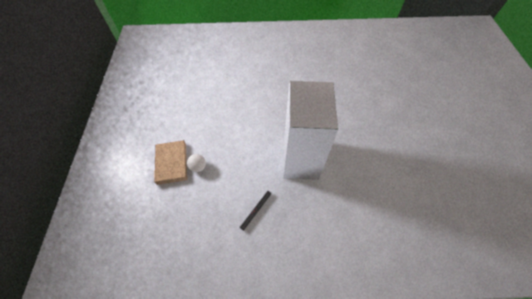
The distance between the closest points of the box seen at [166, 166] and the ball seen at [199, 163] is 0.7 centimeters.
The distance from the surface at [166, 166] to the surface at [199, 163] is 8.3 centimeters.
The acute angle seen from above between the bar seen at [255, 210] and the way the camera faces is 36 deg.
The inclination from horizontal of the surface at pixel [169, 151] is 0 deg.
